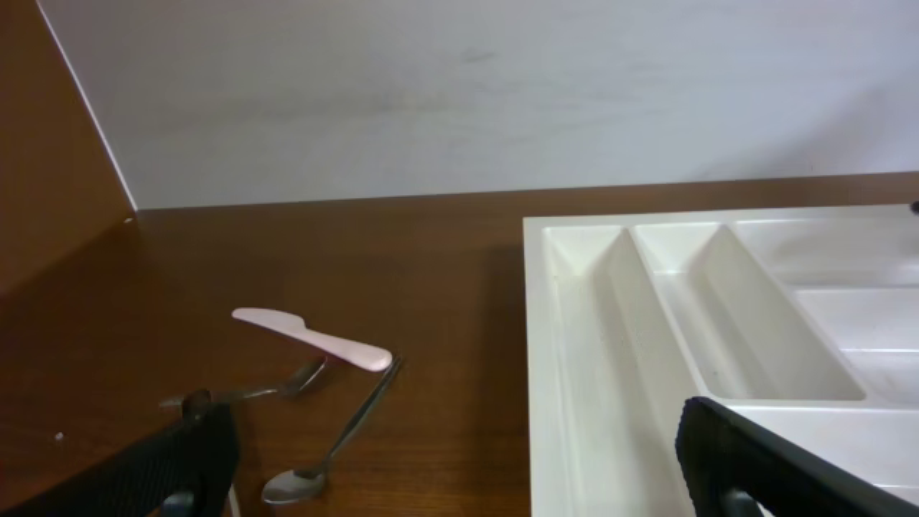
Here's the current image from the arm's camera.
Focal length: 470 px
What forward distance along the gripper's pointing direction separates the fingertips from the pale pink plastic knife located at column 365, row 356? (in centimeters)
Answer:
22.0 cm
Check whether the metal spoon located at column 295, row 486 lies right of the TCP.
Answer:
No
how far ahead along the gripper direction is the metal spoon located at column 295, row 486
(in centimeters)
Answer:
11.1 cm
For the pale pink plastic knife, what's the left/right correction for the gripper? (in centimeters)
Answer:
7.4 cm to the left
Tell me whether the metal spoon located at column 295, row 486 is above or below the gripper axis in the wrist view, and how far. (in centimeters)
Answer:
16.3 cm down
